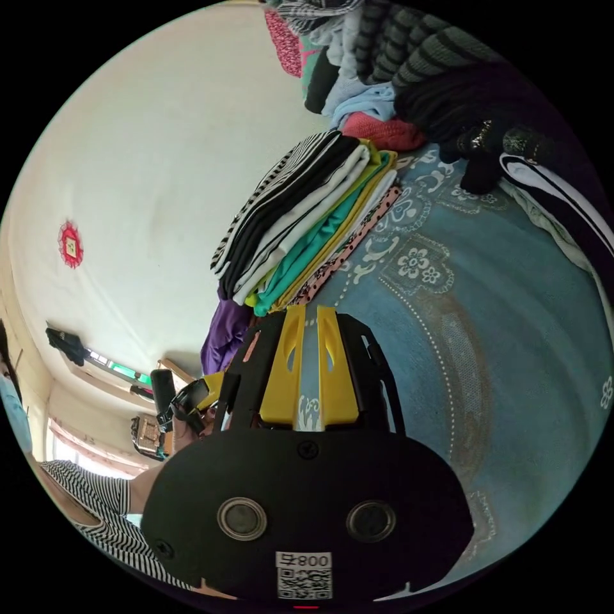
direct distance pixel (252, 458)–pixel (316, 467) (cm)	2
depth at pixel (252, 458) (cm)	4
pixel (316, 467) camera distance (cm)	4
